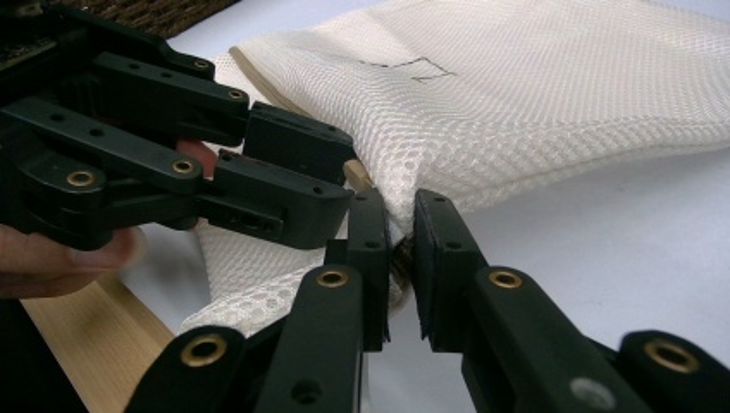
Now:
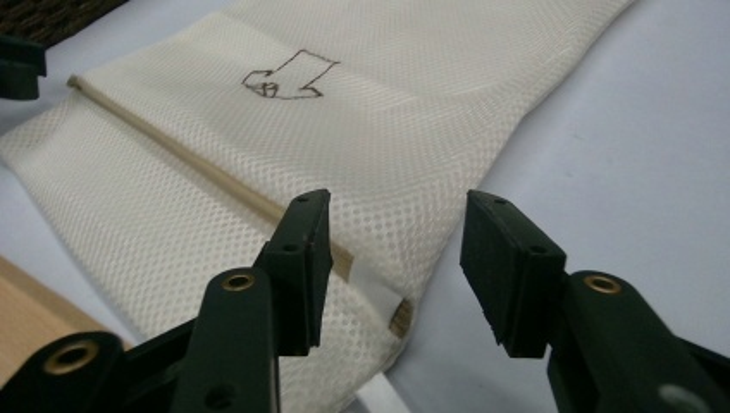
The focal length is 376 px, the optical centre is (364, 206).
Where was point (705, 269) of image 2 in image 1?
out of view
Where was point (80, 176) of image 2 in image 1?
hidden
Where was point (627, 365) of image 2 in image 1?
on the gripper
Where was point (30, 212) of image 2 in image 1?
hidden
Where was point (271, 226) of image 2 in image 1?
hidden
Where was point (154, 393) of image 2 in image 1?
on the gripper
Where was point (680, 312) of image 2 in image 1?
out of view
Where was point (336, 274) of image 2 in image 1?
hidden
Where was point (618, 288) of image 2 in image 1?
on the gripper
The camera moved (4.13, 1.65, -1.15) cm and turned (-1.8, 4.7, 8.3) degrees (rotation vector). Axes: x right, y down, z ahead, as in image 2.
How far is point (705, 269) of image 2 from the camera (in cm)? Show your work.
Same point in image 1: out of view, so can't triangulate
Depth by eye ≈ 13.8 cm
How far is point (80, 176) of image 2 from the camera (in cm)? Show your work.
Same point in image 1: hidden, so can't triangulate
Depth by eye ≈ 22.7 cm
